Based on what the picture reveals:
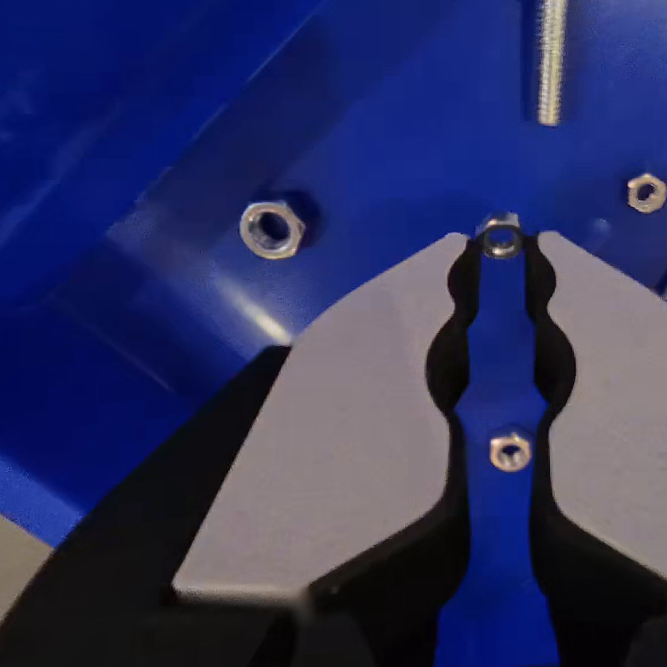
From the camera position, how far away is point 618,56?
0.472ft

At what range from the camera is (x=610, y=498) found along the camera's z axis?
0.07 meters

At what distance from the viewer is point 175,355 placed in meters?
0.21

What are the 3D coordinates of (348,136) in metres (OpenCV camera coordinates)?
(0.006, -0.052, 0.171)

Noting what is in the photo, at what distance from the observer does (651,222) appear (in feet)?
0.53

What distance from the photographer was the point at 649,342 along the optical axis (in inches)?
3.42

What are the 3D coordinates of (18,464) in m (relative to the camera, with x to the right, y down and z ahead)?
(-0.069, 0.030, 0.181)

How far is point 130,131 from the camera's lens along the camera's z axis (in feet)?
0.48

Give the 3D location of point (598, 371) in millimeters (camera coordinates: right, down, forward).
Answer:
(38, 5, 84)

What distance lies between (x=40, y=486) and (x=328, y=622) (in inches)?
5.31

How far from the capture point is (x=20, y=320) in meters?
0.20

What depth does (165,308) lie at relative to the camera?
208 mm

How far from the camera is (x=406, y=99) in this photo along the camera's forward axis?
0.16 m
